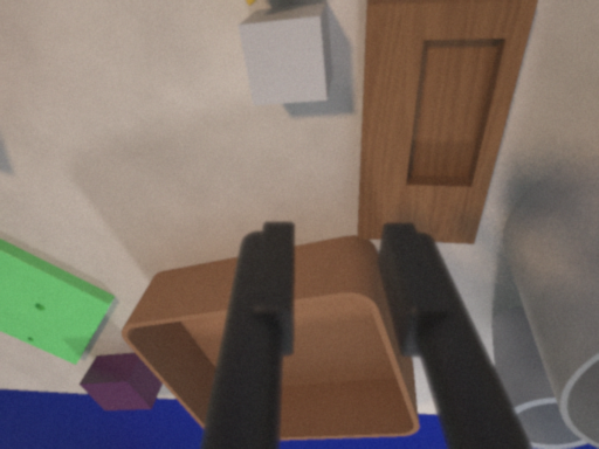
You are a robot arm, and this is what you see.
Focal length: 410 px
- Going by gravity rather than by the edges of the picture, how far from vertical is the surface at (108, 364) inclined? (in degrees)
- 0 deg
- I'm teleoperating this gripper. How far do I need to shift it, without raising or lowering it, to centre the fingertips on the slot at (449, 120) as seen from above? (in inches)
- 1.9 inches
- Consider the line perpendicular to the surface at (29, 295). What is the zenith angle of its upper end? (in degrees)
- 0 deg
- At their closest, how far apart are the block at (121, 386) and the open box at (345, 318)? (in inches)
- 2.3 inches
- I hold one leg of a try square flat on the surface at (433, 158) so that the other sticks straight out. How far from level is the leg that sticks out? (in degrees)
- 90 deg
